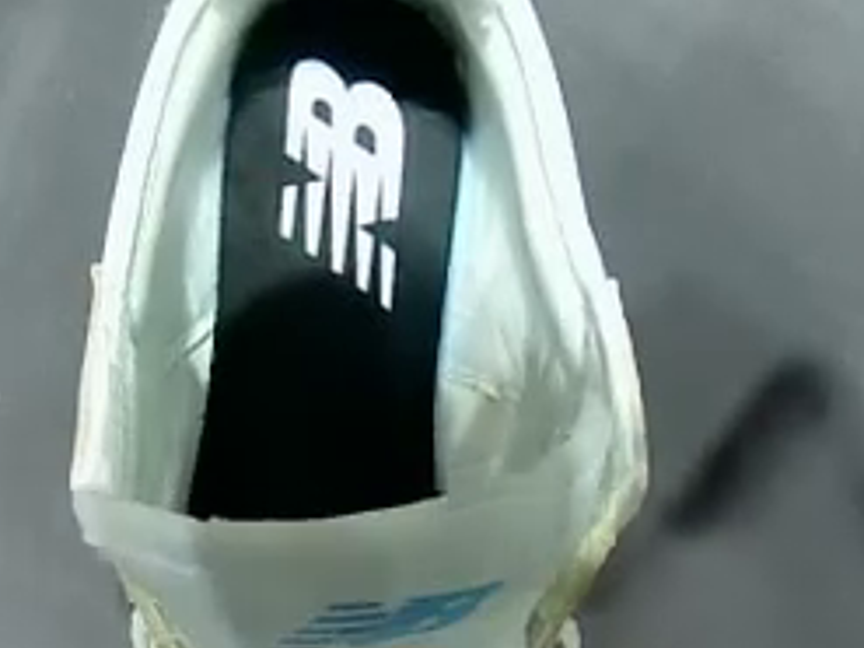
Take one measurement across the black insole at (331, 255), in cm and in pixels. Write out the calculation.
Actual size ~ 5.3 cm
Endpoints: (221, 247), (444, 265)
Size in pixels = sqrt((444 - 221)**2 + (265 - 247)**2) = 224 px
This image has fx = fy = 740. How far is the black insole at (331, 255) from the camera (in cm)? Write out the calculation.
Depth = focal length * actual size / size in pixels = 740 * 5.3 / 224 = 17.5 cm
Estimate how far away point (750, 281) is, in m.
0.214
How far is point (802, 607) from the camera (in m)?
0.222
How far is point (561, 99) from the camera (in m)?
0.210
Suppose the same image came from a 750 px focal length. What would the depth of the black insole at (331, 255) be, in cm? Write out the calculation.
Depth = focal length * actual size / size in pixels = 750 * 5.3 / 224 = 17.7 cm
